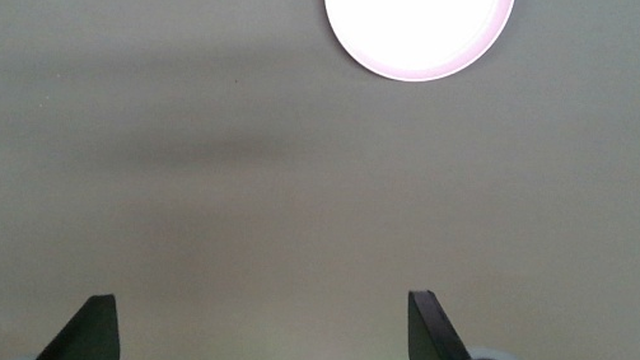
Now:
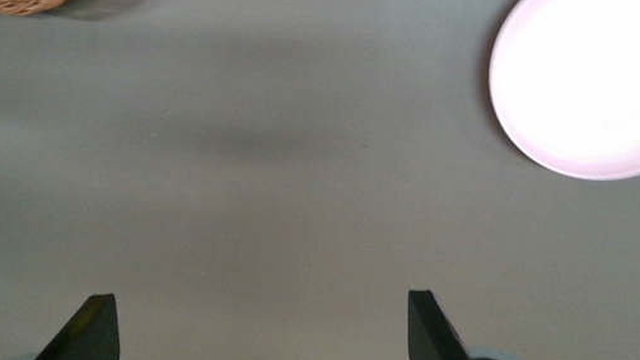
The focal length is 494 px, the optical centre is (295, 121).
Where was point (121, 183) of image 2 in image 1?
[24, 149]
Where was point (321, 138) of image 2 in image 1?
[197, 80]
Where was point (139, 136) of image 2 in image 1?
[34, 102]
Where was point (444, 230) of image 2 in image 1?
[316, 148]
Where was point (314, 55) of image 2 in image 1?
[179, 5]
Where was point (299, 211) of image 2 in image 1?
[189, 150]
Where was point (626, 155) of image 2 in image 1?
[449, 58]
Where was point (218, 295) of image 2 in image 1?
[130, 239]
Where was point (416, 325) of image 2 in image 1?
on the gripper
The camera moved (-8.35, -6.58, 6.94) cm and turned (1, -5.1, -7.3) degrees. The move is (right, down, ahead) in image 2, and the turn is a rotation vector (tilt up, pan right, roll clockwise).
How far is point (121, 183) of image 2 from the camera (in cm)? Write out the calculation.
In image 1: (24, 149)
Lens distortion: small
With the camera's turn undone = (24, 149) rotated by (-1, 5.1, 7.3) degrees = (77, 126)
Disparity in y = 126 - 183 = -57 px
Pixels from centre = 126 - 121 = 5 px
Depth = (focal length · move down - pixels from centre · move ahead) / disparity = (494 · (-6.58) - 5 · 6.94) / (-57) = (-3250.52 - 34.7) / (-57) = -3285.22 / (-57) = 57.6 cm
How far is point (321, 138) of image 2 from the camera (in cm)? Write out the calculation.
In image 1: (197, 80)
Lens distortion: small
With the camera's turn undone = (197, 80) rotated by (-1, 5.1, 7.3) degrees = (247, 80)
Disparity in x = 247 - 321 = -74 px
Pixels from centre = 247 - 295 = -48 px
Depth = (focal length · move right - pixels from centre · move ahead) / disparity = (494 · (-8.35) - (-48) · 6.94) / (-74) = (-4124.9 - (-333.12)) / (-74) = -3791.78 / (-74) = 51.2 cm
